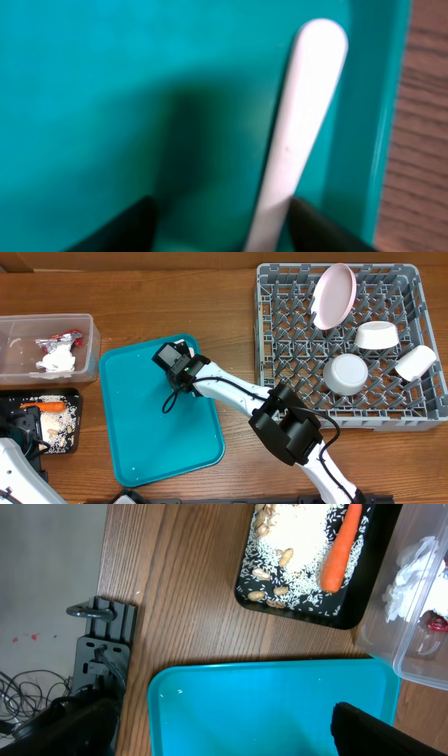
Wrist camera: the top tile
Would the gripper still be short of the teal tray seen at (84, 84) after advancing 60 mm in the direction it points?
no
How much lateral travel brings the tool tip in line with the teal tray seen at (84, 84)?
left 6.3 cm
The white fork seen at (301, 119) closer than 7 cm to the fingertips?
yes
